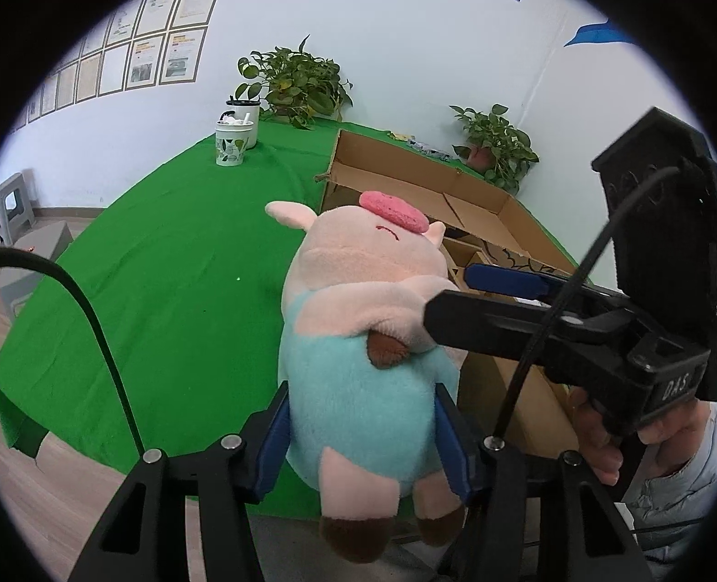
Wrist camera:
camera-to-spot at (285,481) distance: 13 centimetres
the spot at (427,122) depth (from camera): 109 centimetres
the spot at (178,275) depth estimate: 21 centimetres
the spot at (330,207) depth: 25 centimetres
depth reading for the spot at (569,135): 73 centimetres
